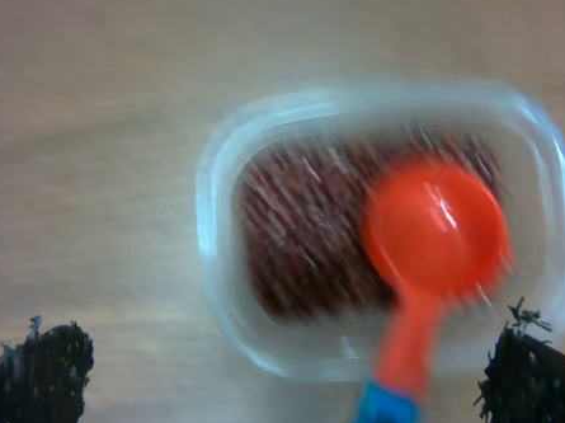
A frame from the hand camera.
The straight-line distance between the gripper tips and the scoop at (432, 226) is 0.111 m.
